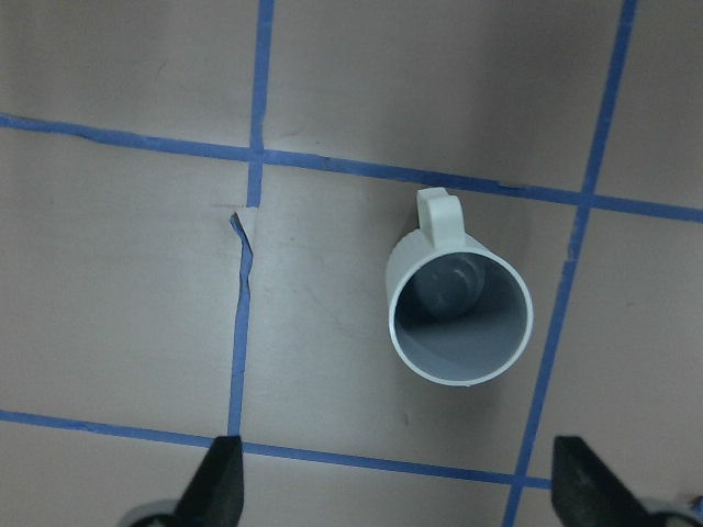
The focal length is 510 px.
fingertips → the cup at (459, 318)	9.1 in
